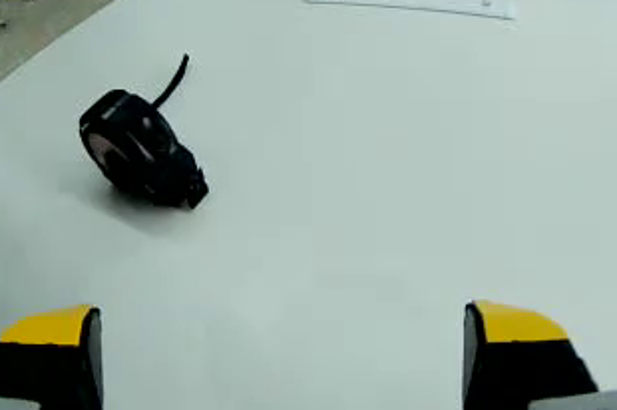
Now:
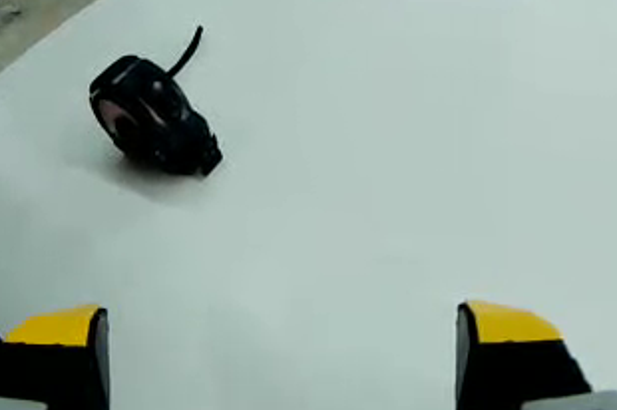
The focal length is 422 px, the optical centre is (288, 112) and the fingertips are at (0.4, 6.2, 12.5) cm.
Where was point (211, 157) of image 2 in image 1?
[197, 190]
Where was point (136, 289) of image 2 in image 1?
[129, 311]
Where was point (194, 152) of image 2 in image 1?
[181, 185]
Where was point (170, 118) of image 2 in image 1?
[158, 153]
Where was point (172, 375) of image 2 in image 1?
[164, 394]
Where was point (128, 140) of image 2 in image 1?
[117, 173]
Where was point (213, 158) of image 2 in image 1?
[200, 191]
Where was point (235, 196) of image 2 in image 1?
[227, 223]
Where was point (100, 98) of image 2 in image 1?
[90, 132]
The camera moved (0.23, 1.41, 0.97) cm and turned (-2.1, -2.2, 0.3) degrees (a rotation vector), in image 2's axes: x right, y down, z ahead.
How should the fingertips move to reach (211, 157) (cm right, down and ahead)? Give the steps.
Match in image 1: (197, 190)
Lens distortion: too large to triangulate
Depth by eye ≈ 31.3 cm
Right of the camera = (x - centre x) × depth / focal length = (211 - 288) × 31.3 / 422 = -5.7 cm
Down from the camera = (y - centre y) × depth / focal length = (157 - 112) × 31.3 / 422 = 3.3 cm
From the fingertips = (right, down, depth) - fingertips = (-5.7, 3.3, 31.3) - (0.4, 6.2, 12.5) = (-6.1, -2.9, 18.8) cm
If I closed now, would that point be between the fingertips? no
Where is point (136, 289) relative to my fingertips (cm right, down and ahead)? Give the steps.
Match in image 1: (129, 311)
Lens distortion: too large to triangulate
Depth by eye ≈ 24.3 cm
Right of the camera ≈ -9.8 cm
Down from the camera ≈ 11.4 cm
From the fingertips = (right, down, depth) - fingertips = (-9.8, 11.4, 24.3) - (0.4, 6.2, 12.5) = (-10.2, 5.2, 11.8) cm
If I closed now, would that point be between the fingertips? no
